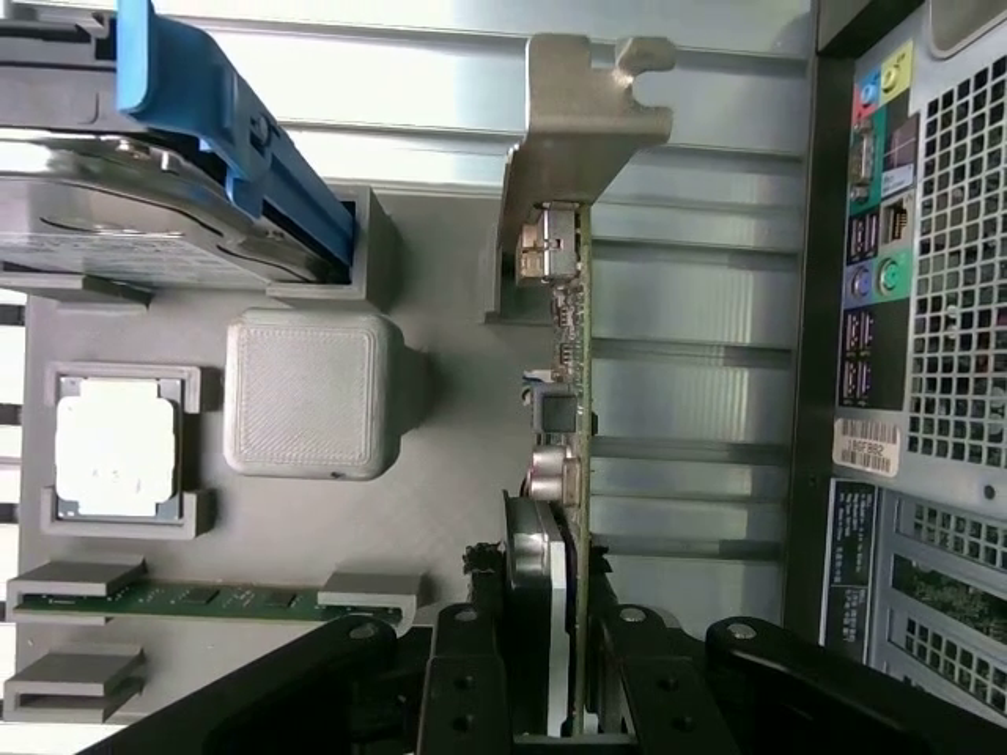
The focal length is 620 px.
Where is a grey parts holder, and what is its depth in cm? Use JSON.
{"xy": [323, 386], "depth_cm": 10.3}
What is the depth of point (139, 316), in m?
0.24
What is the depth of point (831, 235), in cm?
23.3
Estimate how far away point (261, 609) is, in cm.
22.2
